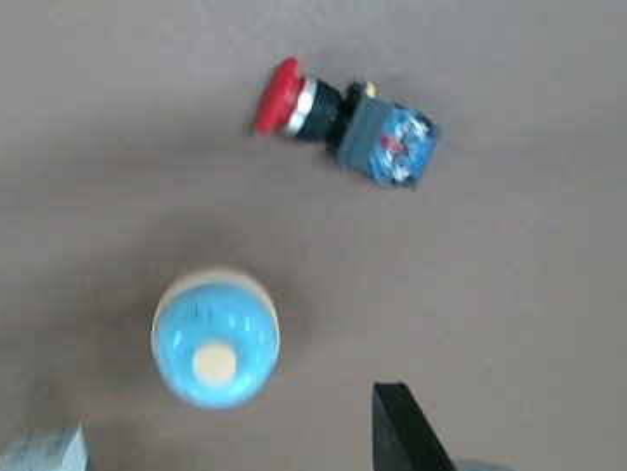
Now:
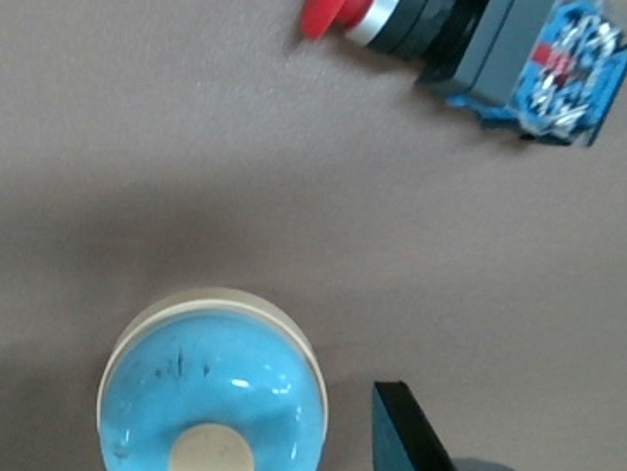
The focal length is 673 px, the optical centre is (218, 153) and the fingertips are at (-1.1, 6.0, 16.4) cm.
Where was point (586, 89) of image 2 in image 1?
[411, 159]
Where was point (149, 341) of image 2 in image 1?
[181, 300]
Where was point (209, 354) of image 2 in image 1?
[212, 307]
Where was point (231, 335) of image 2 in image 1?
[224, 297]
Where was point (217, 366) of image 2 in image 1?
[217, 313]
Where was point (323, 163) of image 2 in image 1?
[271, 197]
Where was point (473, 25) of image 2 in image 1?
[348, 124]
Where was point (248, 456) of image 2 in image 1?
[234, 360]
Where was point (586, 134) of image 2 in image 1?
[412, 182]
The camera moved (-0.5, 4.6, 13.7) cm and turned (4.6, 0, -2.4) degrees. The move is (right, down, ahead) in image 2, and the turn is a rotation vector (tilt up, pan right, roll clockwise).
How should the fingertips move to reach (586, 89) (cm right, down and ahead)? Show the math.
Match in image 1: (411, 159)
Lens distortion: small
Without the rotation = (411, 159) rotated by (-4.6, 0, 2.4) degrees = (410, 221)
Disparity in x = 410 - 586 = -176 px
Pixels from centre = 410 - 218 = 192 px
Depth = (focal length * move right - pixels from centre * move ahead) / disparity = (673 * (-0.5) - 192 * 13.7) / (-176) = (-336.5 - 2630.4) / (-176) = -2966.9 / (-176) = 16.9 cm
Right of the camera = (x - centre x) * depth / focal length = (586 - 218) * 16.9 / 673 = 9.2 cm
Down from the camera = (y - centre y) * depth / focal length = (89 - 153) * 16.9 / 673 = -1.6 cm
Offset = (right, down, depth) - fingertips = (9.2, -1.6, 16.9) - (-1.1, 6.0, 16.4) = (10.3, -7.6, 0.5) cm
Would the fingertips close on that exact spot? no
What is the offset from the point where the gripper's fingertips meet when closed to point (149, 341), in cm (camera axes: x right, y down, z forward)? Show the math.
Match in image 1: (181, 300)
Lens distortion: small, but the point shifts too little to triangulate reliably
Depth ~ 16.8 cm
Right of the camera = (x - centre x) * depth / focal length = (149 - 218) * 16.8 / 673 = -1.7 cm
Down from the camera = (y - centre y) * depth / focal length = (341 - 153) * 16.8 / 673 = 4.7 cm
Offset = (right, down, depth) - fingertips = (-1.7, 4.7, 16.8) - (-1.1, 6.0, 16.4) = (-0.6, -1.3, 0.4) cm
Would the fingertips close on that exact spot? maybe
